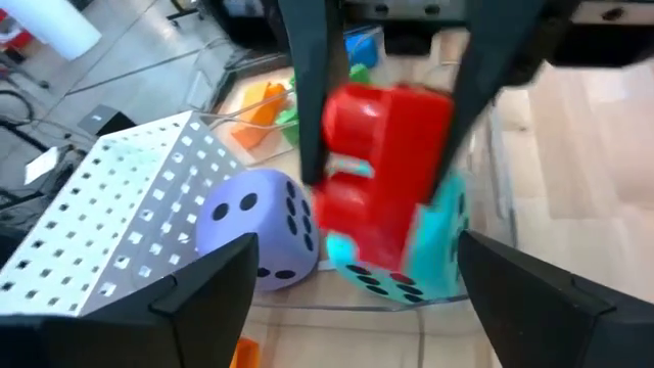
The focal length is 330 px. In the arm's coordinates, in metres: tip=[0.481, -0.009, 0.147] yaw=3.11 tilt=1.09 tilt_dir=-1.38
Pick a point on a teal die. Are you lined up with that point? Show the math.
Teal die: at (425, 281)
Where the gripper would land if lowered straight down: (368, 256)
Gap right in the image ≈ 0.008 m
Gap up in the image ≈ 0.025 m (measured in the arm's xy plane; from this camera angle, the point appears below the landing spot)
Image right, in the arm's axes = (cos(yaw), sin(yaw)) = (cos(3.11), sin(3.11)) = (-1.000, 0.032)
Image up, in the arm's axes = (-sin(yaw), cos(yaw)) = (-0.032, -1.000)
Move = gap right × image right + gap up × image up = 0.008 × (-1.000, 0.032) + 0.025 × (-0.032, -1.000) = (-0.009, -0.025) m
Target = tip + move = (0.481, -0.009) + (-0.009, -0.025) = (0.472, -0.034) m
Length of the move = √((-0.009)² + (-0.025)²) = 0.027 m
Lined up (within 0.02 m)? 0.027 ≥ 0.02, so no
